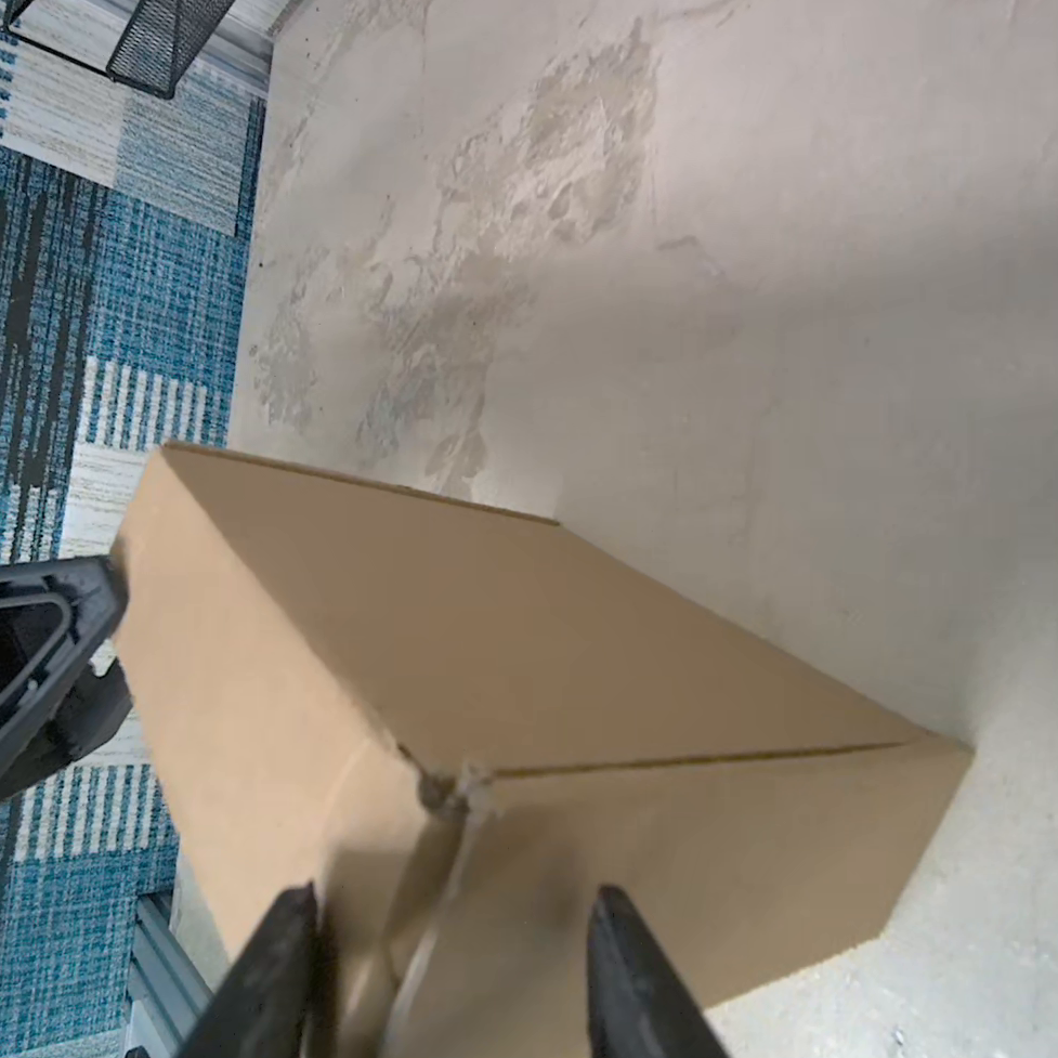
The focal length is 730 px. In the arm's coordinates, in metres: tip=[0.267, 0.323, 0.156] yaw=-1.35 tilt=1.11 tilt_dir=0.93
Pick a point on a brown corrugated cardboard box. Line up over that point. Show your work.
Brown corrugated cardboard box: at (453, 725)
Where the gripper would land: (443, 937)
Offset right in the image ≈ 0.003 m
Offset up in the image ≈ 0.025 m
Image right, in the arm's axes = (cos(yaw), sin(yaw)) = (cos(-1.35), sin(-1.35)) = (0.219, -0.976)
Image up, in the arm's axes = (-sin(yaw), cos(yaw)) = (0.976, 0.219)
Move = offset right · image right + offset up · image up = 0.003 · (0.219, -0.976) + 0.025 · (0.976, 0.219) = (0.025, 0.003) m
New position = tip + move = (0.267, 0.323) + (0.025, 0.003) = (0.292, 0.326) m
Distance to move = √(0.025² + 0.003²) = 0.025 m
Lined up to begin with (within 0.02 m)? 0.025 ≥ 0.02, so no
